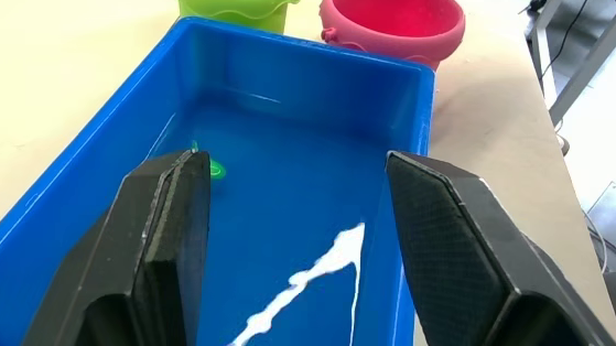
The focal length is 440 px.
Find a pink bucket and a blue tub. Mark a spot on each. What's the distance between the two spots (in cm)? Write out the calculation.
Pink bucket: at (400, 17), depth ≈ 38.7 cm
Blue tub: at (300, 118), depth ≈ 34.3 cm
Gap in the image plane ≈ 13.6 cm
Depth gap = 38.7 − 34.3 = 4.4 cm
Distance = √(gap in the image plane² + depth gap²) = √(13.6² + 4.4²) = 14.3 cm
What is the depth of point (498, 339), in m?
0.06
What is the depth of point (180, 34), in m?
0.30
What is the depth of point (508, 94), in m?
0.43
